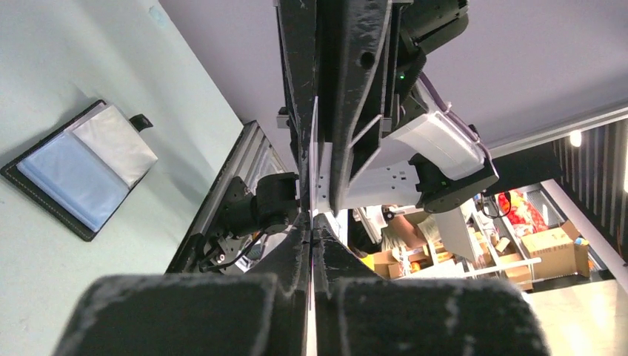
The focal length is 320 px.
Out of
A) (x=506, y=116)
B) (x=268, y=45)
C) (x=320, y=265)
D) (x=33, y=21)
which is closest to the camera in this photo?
(x=320, y=265)

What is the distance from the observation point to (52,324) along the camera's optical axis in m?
0.291

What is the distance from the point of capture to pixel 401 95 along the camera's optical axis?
304 mm

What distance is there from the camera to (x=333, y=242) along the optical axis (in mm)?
104

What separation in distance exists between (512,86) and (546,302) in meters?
3.874

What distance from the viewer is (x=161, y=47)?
0.566m

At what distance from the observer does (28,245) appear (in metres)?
0.294

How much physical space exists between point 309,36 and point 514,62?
675 millimetres

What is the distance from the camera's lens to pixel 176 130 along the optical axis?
0.530 metres

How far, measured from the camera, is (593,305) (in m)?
3.335

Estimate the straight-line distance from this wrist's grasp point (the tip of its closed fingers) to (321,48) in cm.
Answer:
8.6

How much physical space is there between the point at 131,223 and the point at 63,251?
8.5 centimetres

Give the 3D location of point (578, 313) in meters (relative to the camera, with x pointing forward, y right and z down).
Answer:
(3.335, 2.773, 1.424)

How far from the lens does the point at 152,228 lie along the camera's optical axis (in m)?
0.424

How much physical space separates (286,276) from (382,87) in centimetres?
13.9

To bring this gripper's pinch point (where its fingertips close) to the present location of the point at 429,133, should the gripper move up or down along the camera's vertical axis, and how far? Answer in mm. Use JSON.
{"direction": "up", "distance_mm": 72}

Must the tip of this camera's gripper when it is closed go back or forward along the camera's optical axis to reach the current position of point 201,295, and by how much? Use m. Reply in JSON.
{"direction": "back", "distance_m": 0.116}

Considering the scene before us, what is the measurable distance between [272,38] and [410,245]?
4.475ft

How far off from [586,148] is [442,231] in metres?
3.435

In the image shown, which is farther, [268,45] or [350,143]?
[268,45]

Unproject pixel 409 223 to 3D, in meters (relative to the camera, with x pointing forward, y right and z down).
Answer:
(1.644, 0.479, 0.233)

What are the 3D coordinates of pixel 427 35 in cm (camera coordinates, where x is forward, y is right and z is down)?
(26.7, 9.4, -12.0)

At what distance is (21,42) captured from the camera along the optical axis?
1.138 feet

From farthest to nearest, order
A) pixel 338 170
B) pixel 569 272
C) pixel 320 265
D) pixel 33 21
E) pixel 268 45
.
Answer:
1. pixel 569 272
2. pixel 268 45
3. pixel 33 21
4. pixel 338 170
5. pixel 320 265

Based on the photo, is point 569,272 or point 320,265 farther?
point 569,272

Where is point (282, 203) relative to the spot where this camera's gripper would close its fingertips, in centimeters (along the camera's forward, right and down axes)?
(34.9, -5.1, 2.0)

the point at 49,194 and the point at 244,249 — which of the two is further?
the point at 244,249
